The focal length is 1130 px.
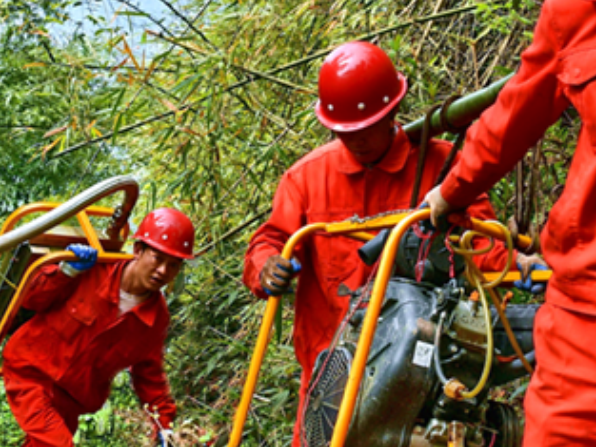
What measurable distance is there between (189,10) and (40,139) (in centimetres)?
262

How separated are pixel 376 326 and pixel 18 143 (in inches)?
311

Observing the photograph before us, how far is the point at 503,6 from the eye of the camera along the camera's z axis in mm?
4625

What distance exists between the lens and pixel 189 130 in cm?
587

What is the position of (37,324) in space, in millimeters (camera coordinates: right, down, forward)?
(-1159, 449, 5004)

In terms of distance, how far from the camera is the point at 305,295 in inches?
167

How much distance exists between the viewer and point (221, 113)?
600cm

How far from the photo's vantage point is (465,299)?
332 cm

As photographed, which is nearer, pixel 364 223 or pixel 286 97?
pixel 364 223

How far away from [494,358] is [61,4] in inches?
223

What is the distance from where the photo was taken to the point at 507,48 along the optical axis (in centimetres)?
503

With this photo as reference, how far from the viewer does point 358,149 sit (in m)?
4.17

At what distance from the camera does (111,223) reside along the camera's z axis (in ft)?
17.1

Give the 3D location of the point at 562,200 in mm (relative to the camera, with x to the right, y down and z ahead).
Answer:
(609, -51, 2628)

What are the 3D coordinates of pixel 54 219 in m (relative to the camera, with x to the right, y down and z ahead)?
(-0.96, -0.01, 4.44)

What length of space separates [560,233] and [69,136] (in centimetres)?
418

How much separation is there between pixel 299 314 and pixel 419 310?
1.07 metres

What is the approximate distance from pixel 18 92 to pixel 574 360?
7.72 m

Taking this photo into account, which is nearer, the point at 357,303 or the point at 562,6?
the point at 562,6

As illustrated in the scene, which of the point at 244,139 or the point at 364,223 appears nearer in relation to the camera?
the point at 364,223

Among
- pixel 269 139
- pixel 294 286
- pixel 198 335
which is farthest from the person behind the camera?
pixel 198 335

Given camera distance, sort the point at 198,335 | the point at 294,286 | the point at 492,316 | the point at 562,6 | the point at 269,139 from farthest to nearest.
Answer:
1. the point at 198,335
2. the point at 269,139
3. the point at 294,286
4. the point at 492,316
5. the point at 562,6

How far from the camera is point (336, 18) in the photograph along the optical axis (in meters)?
5.94
